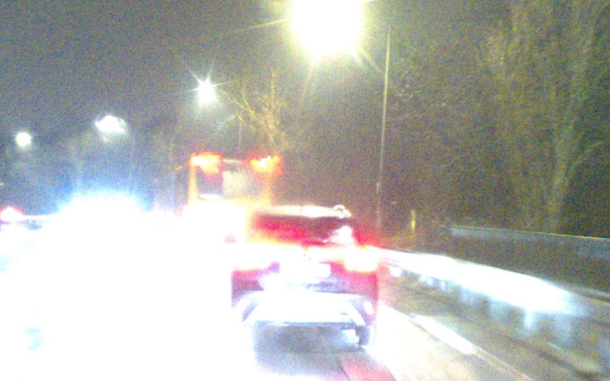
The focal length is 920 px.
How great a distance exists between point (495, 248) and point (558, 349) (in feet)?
39.3

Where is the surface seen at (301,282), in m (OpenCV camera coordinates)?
(-0.04, 0.91, 9.56)

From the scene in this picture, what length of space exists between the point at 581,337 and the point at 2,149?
5351 cm

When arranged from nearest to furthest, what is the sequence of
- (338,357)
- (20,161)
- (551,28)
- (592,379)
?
(592,379) → (338,357) → (551,28) → (20,161)

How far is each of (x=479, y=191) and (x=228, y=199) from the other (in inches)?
330

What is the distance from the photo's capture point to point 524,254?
63.3 ft

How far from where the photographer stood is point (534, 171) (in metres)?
20.6

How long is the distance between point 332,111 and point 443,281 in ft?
129

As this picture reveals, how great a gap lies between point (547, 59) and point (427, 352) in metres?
12.2

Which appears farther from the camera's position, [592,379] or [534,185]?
[534,185]

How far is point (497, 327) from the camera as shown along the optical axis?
1128cm

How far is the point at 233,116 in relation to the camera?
133 feet

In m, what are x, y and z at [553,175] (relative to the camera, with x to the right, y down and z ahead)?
(5.54, -0.32, 20.38)

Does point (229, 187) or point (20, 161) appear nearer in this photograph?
point (229, 187)

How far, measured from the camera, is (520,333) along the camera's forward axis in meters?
10.5

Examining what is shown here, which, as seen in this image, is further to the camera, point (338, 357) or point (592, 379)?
point (338, 357)

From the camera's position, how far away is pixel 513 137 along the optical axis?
20805 mm

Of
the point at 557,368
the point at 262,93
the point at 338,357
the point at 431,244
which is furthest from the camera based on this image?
the point at 262,93

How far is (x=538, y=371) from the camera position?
8.33 meters

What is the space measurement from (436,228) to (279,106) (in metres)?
10.7

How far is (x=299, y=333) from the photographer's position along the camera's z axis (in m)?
9.48

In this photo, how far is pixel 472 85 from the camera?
81.9ft

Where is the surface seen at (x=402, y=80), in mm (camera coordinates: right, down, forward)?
(2813, -3036, 26671)
